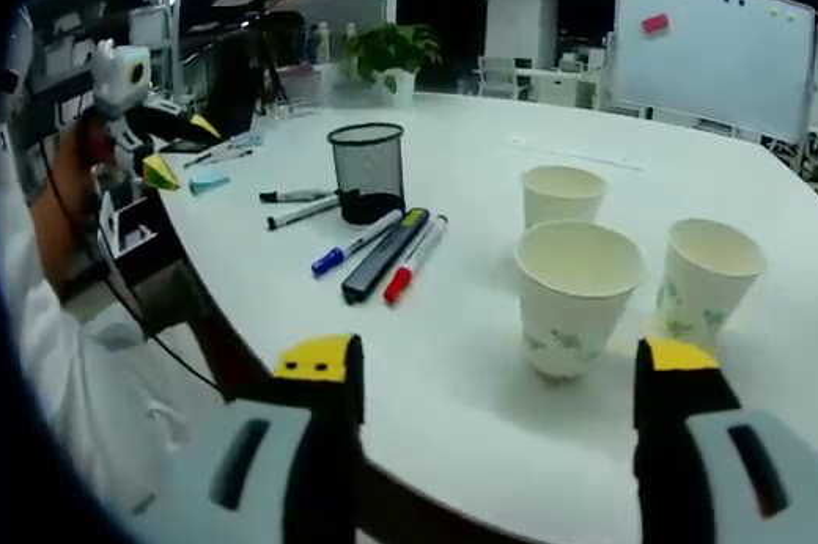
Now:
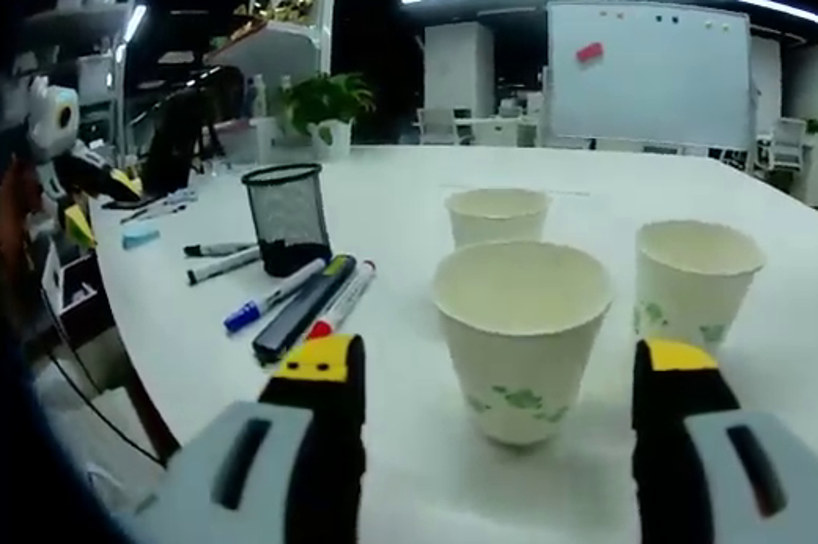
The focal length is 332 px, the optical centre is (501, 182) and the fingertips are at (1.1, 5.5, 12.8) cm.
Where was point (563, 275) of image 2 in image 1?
[610, 254]
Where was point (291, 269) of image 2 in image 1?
[371, 218]
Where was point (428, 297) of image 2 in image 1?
[503, 256]
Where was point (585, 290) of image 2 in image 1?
[625, 267]
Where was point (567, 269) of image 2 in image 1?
[613, 249]
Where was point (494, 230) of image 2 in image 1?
[560, 207]
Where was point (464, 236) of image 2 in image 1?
[534, 209]
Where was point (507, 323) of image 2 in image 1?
[562, 282]
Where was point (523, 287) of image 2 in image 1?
[577, 257]
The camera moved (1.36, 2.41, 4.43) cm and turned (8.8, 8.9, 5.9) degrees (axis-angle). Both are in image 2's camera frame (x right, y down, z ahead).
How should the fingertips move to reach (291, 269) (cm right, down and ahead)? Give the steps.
Match in image 1: (371, 218)
Lens distortion: too large to triangulate
Depth by eye ≈ 26.7 cm
Right of the camera ≈ -20.3 cm
Down from the camera ≈ 8.4 cm
From the fingertips = (right, down, depth) − fingertips = (-20.3, 8.4, 26.7) − (1.1, 5.5, 12.8) = (-21.4, 2.9, 13.9) cm
If I closed now, would that point be between the fingertips? no
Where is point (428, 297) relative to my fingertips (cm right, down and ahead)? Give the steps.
Match in image 1: (503, 256)
Lens distortion: too large to triangulate
Depth by eye ≈ 25.5 cm
Right of the camera ≈ -6.0 cm
Down from the camera ≈ 9.4 cm
From the fingertips = (right, down, depth) − fingertips = (-6.0, 9.4, 25.5) − (1.1, 5.5, 12.8) = (-7.1, 3.9, 12.7) cm
If I closed now, would that point be between the fingertips? no
